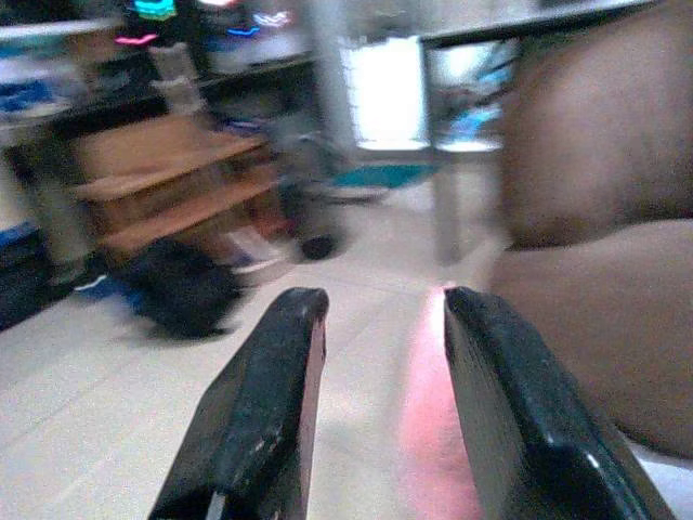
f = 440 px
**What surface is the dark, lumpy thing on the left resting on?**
A pale floor

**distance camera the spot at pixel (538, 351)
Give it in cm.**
7.0 cm

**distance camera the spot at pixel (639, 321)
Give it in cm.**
50.8 cm

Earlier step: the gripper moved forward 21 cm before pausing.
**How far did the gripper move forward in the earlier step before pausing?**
21 cm

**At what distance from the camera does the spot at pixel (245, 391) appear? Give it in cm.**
6.3 cm

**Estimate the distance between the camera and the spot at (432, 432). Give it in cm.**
59.5 cm

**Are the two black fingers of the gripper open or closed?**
The gripper is open.

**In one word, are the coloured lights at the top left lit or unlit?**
Lit

